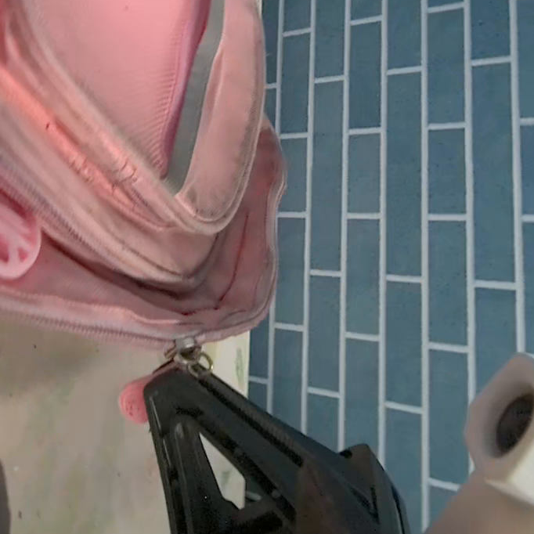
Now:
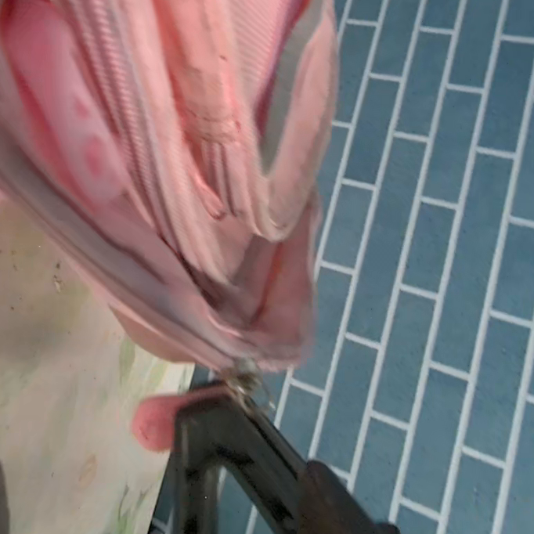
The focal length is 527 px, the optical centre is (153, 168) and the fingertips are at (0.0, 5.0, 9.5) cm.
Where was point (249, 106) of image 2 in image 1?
[146, 147]
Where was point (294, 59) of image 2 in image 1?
[203, 77]
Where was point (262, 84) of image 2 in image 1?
[171, 112]
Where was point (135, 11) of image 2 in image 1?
[9, 137]
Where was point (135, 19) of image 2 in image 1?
[11, 142]
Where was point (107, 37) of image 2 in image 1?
out of view
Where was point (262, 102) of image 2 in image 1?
[171, 129]
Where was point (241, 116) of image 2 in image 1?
[133, 161]
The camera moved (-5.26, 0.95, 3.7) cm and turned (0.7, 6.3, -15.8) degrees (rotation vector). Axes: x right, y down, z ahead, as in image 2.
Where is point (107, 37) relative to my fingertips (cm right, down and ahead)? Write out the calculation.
In image 1: out of view, so can't triangulate
Estimated depth ≈ 9.1 cm
Right of the camera ≈ -0.8 cm
Down from the camera ≈ -2.1 cm
From the fingertips = (right, down, depth) - fingertips = (-0.8, -2.1, 9.1) - (0.0, 5.0, 9.5) = (-0.8, -7.1, -0.4) cm
Would the fingertips close on that exact spot? no
